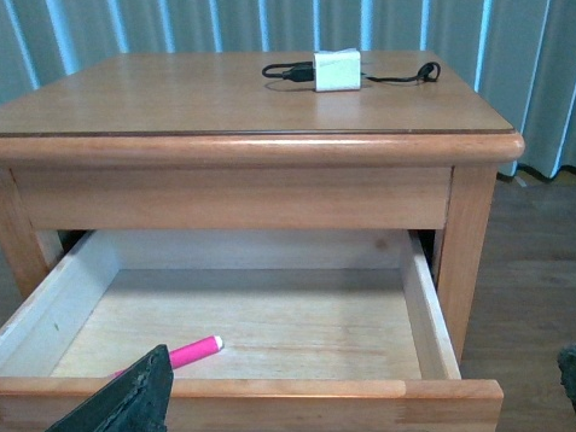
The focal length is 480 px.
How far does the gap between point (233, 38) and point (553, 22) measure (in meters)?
0.879

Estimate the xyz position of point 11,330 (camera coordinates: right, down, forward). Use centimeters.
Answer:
(-21.2, 8.8, 37.5)

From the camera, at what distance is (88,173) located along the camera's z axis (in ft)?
1.370

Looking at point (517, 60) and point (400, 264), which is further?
point (517, 60)

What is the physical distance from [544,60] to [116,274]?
4.305 feet

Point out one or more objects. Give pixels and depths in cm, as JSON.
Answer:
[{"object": "pink marker", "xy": [193, 350], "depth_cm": 43.4}, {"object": "drawer", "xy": [429, 317], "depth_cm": 36.8}]

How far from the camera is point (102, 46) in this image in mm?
1386

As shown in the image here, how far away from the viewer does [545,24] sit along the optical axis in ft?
4.233

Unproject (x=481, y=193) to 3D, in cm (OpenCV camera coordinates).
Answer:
(16.3, -1.9, 39.8)

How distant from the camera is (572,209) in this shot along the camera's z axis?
4.145 ft

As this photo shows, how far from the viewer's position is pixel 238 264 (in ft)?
1.814

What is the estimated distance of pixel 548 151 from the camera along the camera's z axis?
1.419 m

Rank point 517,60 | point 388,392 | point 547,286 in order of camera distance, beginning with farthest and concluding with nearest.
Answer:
point 517,60 → point 547,286 → point 388,392

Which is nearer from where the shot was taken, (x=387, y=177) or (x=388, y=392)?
(x=388, y=392)

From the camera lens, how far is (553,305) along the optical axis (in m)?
0.906

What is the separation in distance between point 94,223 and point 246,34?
1075 millimetres

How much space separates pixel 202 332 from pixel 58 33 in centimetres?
120.4

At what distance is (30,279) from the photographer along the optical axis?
0.476 m
